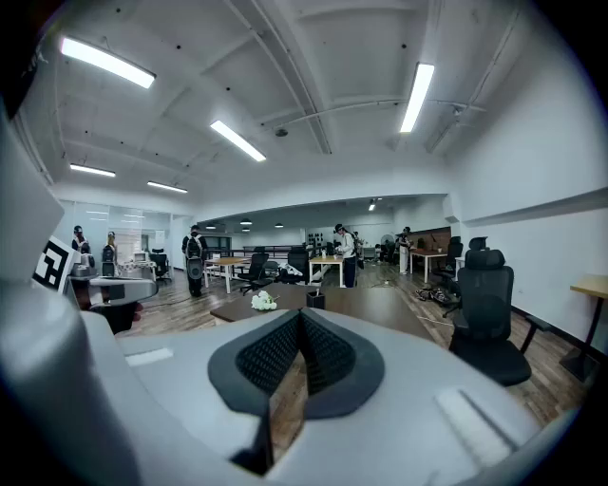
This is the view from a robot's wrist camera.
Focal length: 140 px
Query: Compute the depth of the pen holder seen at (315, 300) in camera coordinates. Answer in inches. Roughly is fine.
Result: Roughly 36 in
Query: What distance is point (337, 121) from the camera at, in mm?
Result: Roughly 2653 mm
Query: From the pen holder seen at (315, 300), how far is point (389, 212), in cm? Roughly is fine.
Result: Roughly 646 cm
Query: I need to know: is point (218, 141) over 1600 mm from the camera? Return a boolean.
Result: True
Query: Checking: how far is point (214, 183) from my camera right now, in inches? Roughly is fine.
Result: Roughly 216 in
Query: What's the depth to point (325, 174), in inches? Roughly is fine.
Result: Roughly 150 in
